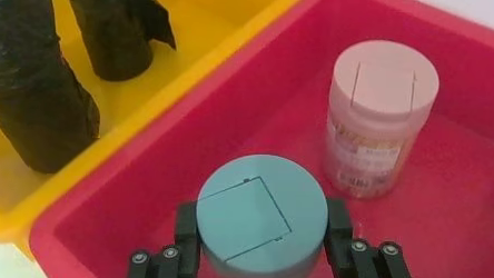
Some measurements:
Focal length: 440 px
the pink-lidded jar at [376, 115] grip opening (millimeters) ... 45
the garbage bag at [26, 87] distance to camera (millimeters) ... 214
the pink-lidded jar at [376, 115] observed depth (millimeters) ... 198
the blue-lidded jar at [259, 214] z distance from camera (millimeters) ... 154
